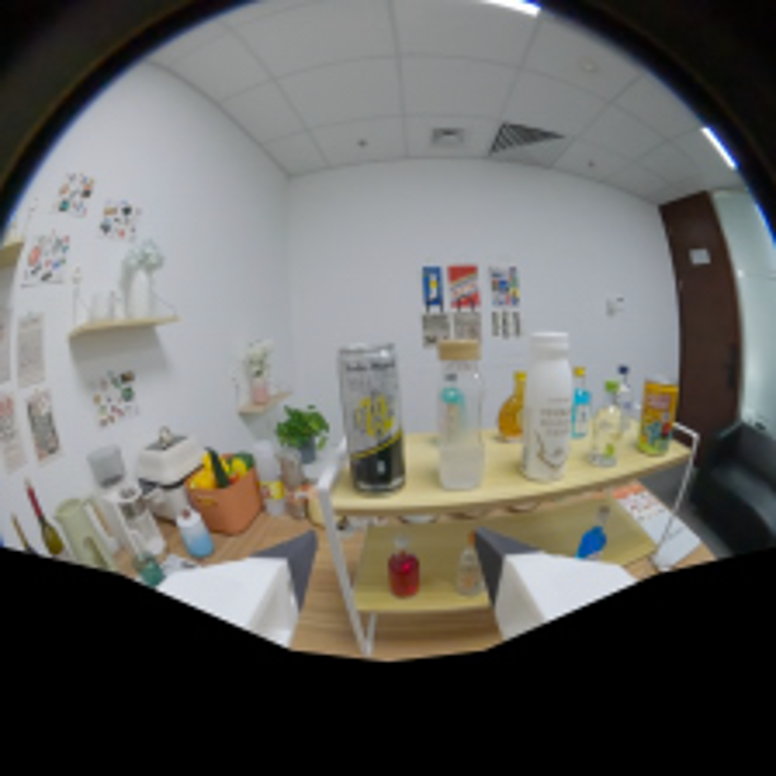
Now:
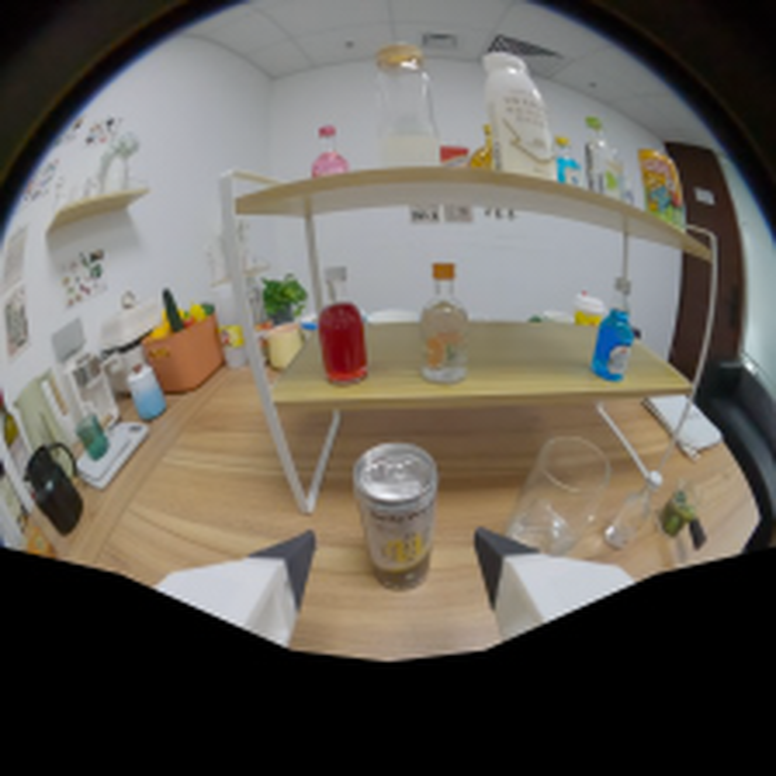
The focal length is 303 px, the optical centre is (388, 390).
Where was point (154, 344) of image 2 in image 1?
[200, 493]
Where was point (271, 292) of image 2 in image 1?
[296, 424]
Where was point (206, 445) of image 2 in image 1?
hidden
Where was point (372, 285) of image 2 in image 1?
hidden
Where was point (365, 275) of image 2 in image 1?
hidden
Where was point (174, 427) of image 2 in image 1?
hidden
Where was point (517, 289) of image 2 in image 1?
hidden
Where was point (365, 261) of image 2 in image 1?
hidden
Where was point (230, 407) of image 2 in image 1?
hidden
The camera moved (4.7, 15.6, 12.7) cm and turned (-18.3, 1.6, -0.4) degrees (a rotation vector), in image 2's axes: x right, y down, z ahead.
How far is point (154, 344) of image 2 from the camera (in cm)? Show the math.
In image 1: (200, 493)
Lens distortion: too large to triangulate
Estimated depth ≈ 53.9 cm
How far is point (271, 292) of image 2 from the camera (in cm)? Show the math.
In image 1: (296, 424)
Lens distortion: too large to triangulate
Estimated depth ≈ 132.2 cm
